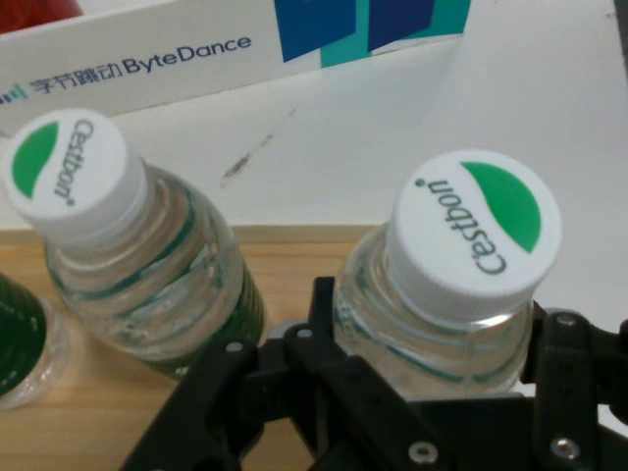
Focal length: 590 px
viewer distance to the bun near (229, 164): Bun not found
